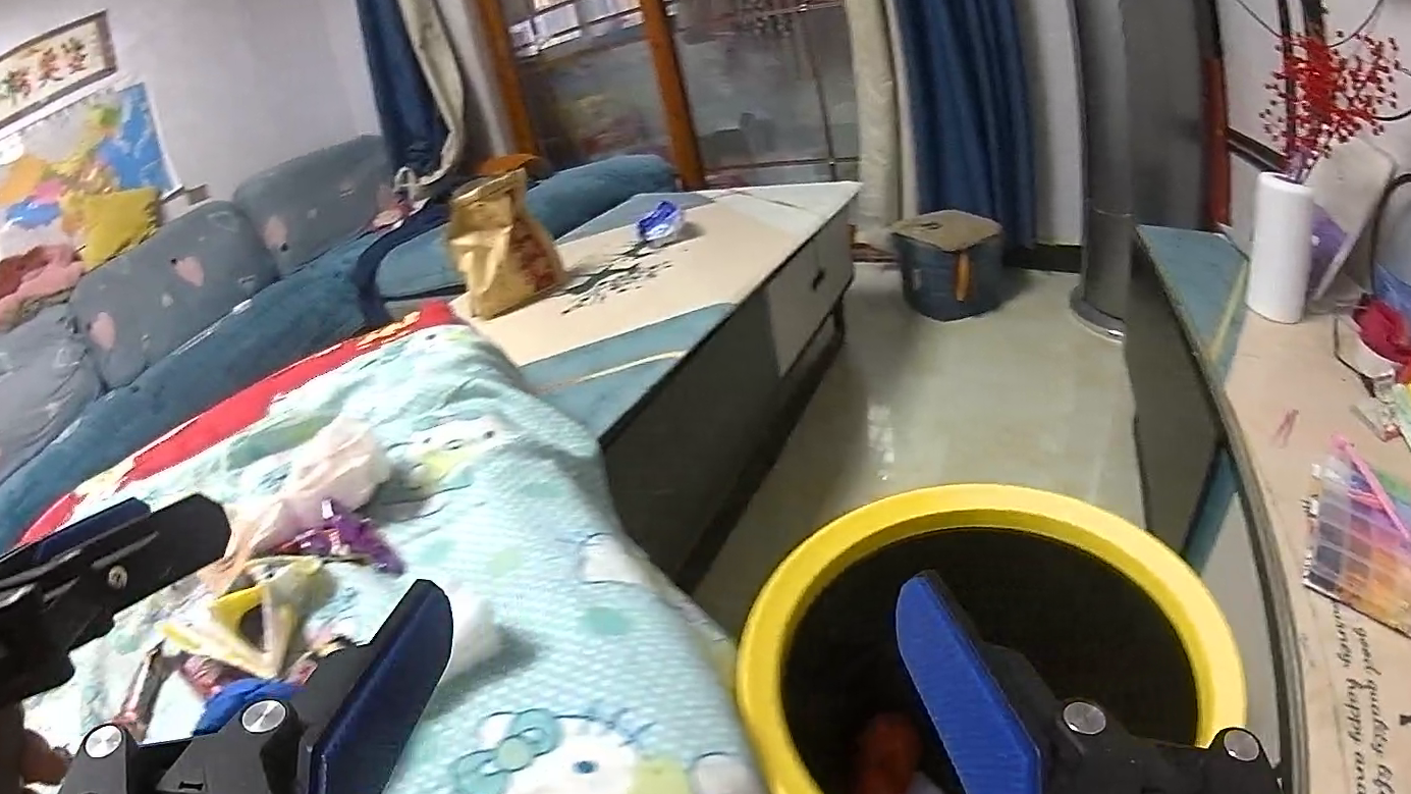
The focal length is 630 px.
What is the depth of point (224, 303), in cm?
217.8
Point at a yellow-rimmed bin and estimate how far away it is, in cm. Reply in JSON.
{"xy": [1060, 581], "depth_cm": 33.4}
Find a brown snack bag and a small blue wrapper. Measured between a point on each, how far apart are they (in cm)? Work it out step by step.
Brown snack bag: at (504, 255), depth: about 108.5 cm
Small blue wrapper: at (663, 222), depth: about 125.9 cm
Offset across the image: about 30.9 cm
Depth offset = 125.9 - 108.5 = 17.4 cm
Straight-line distance = sqrt(offset across the image^2 + depth offset^2) = sqrt(30.9^2 + 17.4^2) = 35.5 cm
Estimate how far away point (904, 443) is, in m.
1.238
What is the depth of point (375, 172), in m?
2.777
